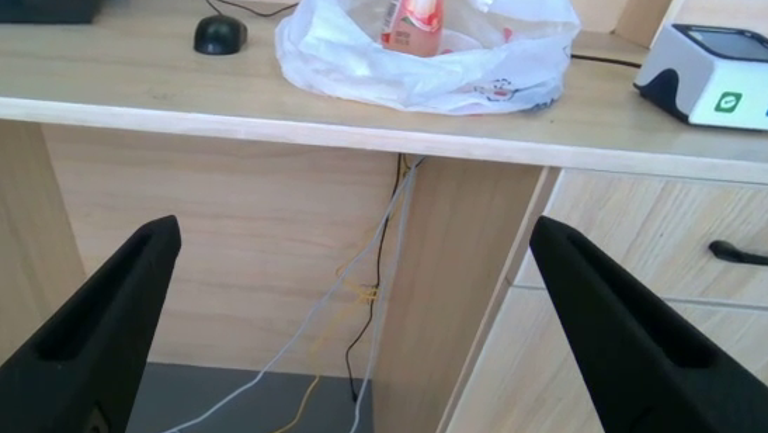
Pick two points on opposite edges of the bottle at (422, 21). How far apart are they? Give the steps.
Physical size ≈ 6.2 cm
Edges: (386, 20), (443, 22)
Size in the image = sqrt((443 - 386)^2 + (22 - 20)^2) = 57 px
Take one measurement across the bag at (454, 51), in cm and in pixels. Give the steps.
Physical size ≈ 28.6 cm
Edges: (277, 51), (569, 51)
Size in the image = 569 - 277 = 292 px
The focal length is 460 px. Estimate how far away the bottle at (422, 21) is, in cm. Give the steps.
Depth = focal length * physical size / size in the image = 460 * 6.2 / 57 = 50.0 cm
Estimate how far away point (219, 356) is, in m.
1.273
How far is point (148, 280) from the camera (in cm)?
10.6
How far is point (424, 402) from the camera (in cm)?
71.3
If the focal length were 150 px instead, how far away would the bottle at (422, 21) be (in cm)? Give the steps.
Depth = focal length * physical size / size in the image = 150 * 6.2 / 57 = 16.3 cm
